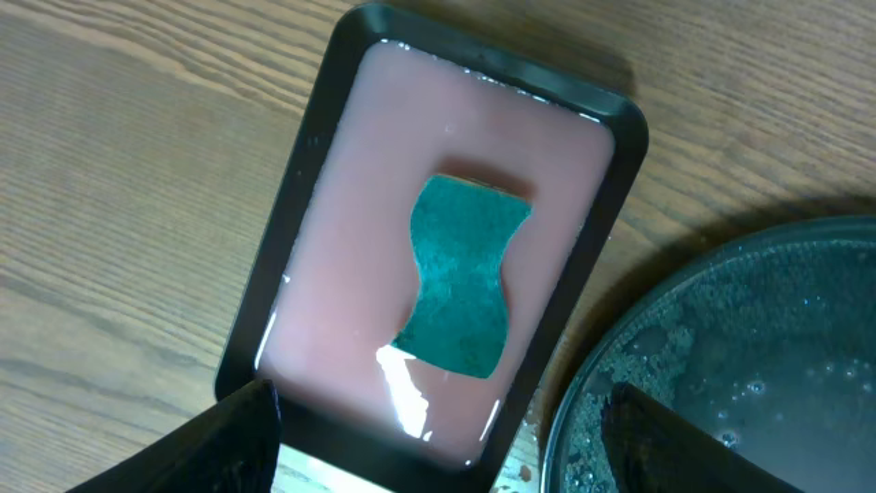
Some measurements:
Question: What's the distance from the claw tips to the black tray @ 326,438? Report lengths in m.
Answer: 0.238

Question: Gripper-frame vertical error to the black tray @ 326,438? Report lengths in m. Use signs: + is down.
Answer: 0.175

